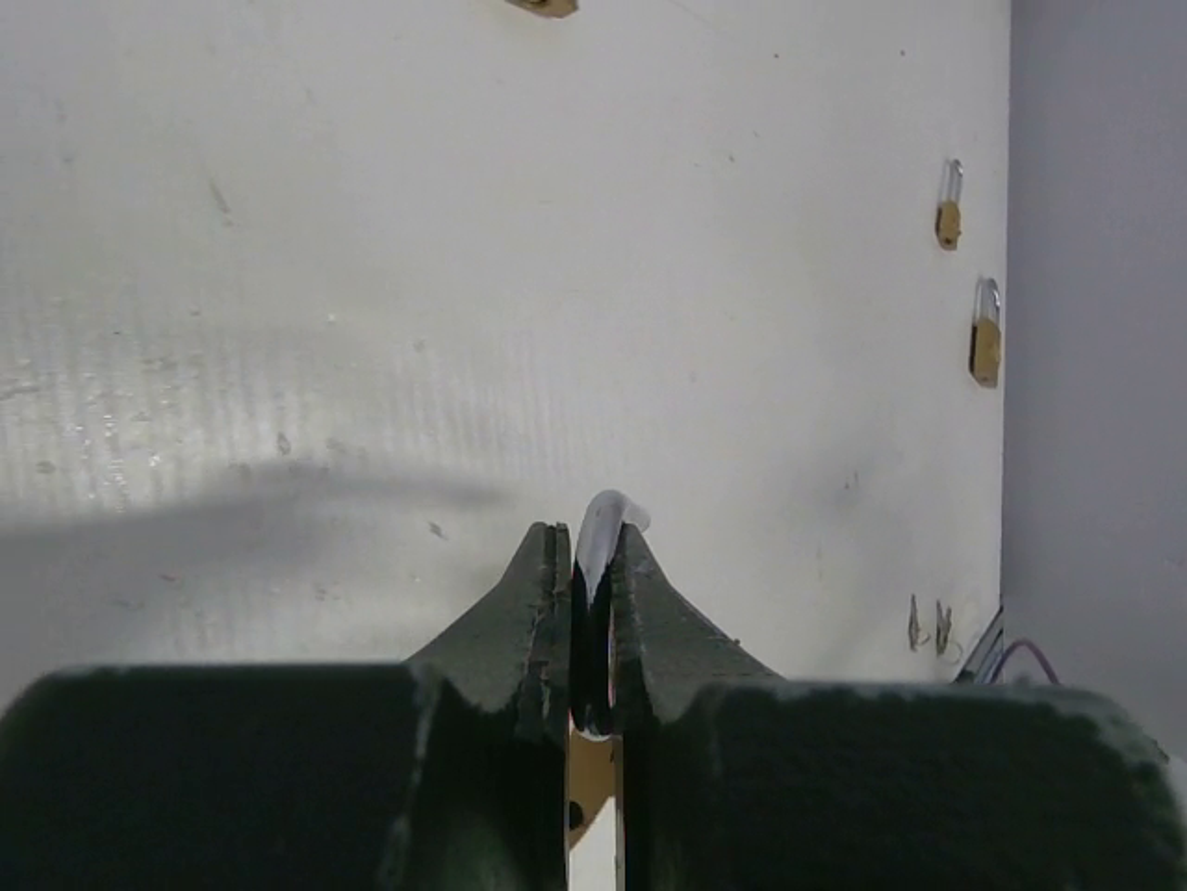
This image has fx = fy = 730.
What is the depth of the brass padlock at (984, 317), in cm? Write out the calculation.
True span ≈ 9.9 cm
Endpoints: (984, 279), (984, 385)
Span in pixels = 385 - 279 = 106 px
Depth = focal length · true span / span in pixels = 730 · 9.9 / 106 = 68.2 cm
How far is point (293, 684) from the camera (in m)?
0.034
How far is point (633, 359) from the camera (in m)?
0.256
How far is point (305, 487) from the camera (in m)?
0.161
